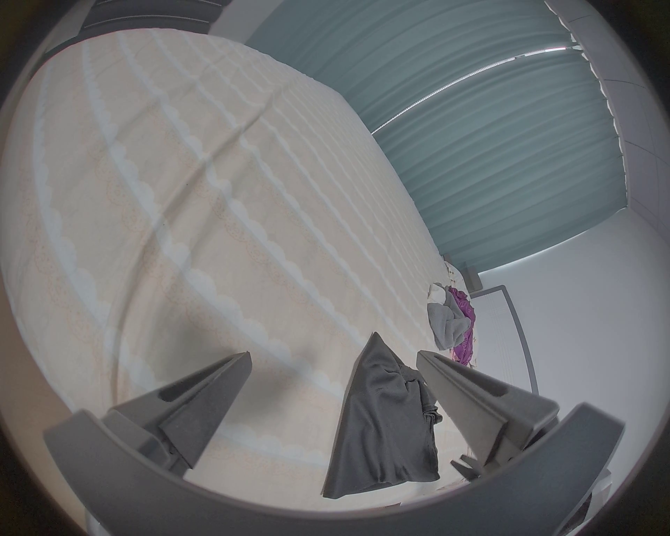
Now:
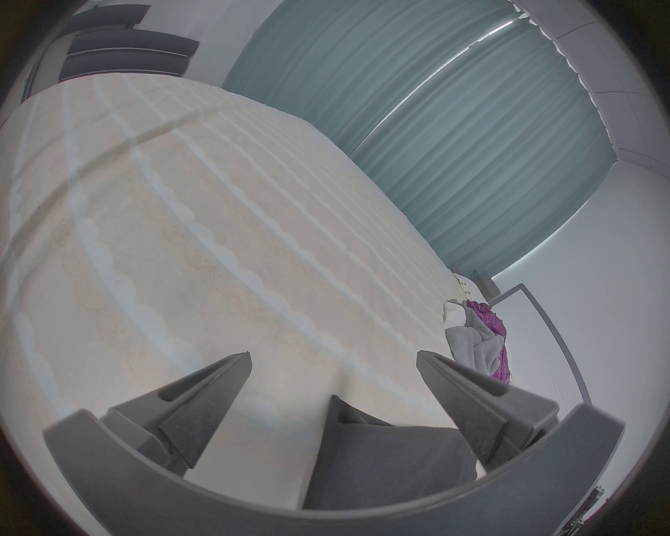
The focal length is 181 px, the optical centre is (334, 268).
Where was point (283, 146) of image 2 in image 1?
[330, 134]
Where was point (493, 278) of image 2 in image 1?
[479, 274]
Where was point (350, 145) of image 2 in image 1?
[373, 123]
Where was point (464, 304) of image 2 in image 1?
[446, 288]
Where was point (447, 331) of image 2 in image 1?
[428, 305]
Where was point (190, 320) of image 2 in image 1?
[313, 271]
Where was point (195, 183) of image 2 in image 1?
[293, 177]
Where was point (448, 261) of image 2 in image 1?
[442, 249]
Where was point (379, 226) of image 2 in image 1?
[393, 214]
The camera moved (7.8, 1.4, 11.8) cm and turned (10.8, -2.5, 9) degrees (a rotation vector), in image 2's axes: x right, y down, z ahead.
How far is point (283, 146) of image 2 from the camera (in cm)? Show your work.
In image 1: (330, 134)
Lens distortion: too large to triangulate
Estimated depth ≈ 37.0 cm
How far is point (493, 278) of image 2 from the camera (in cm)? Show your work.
In image 1: (479, 274)
Lens distortion: too large to triangulate
Estimated depth ≈ 137.9 cm
